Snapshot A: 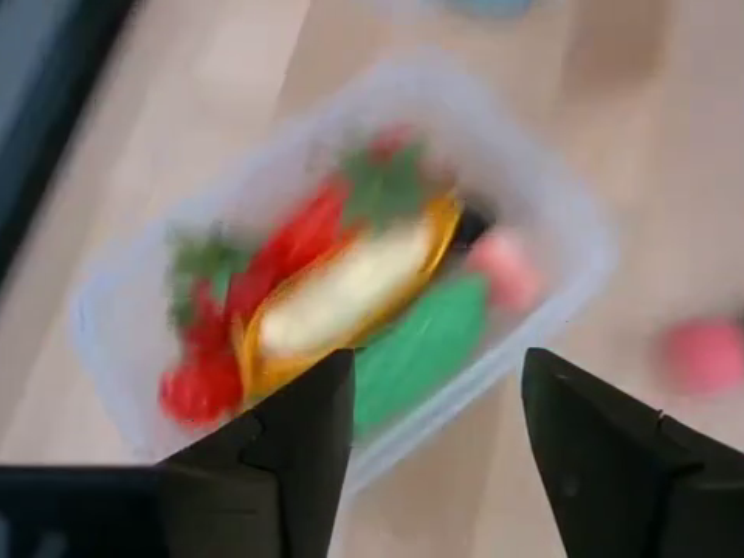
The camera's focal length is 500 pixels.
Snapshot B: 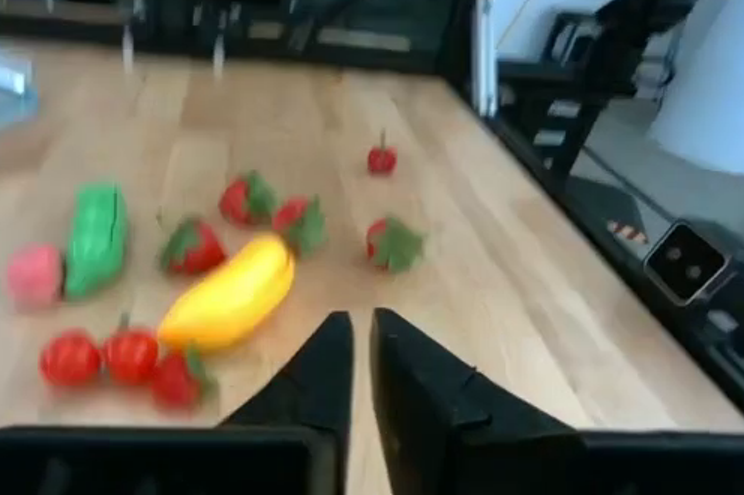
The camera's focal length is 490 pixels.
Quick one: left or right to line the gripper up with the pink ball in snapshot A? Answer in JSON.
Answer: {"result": "right"}
